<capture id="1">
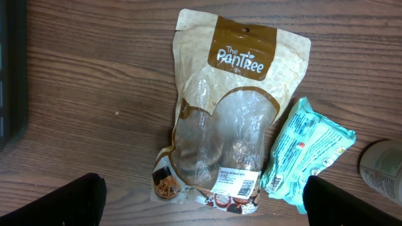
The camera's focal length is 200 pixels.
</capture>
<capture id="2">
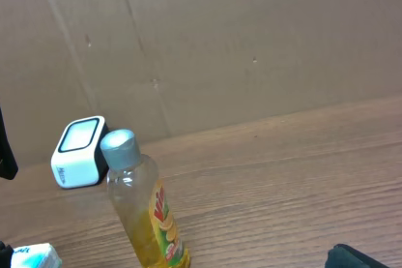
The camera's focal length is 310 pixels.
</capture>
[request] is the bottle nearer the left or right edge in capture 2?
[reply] left
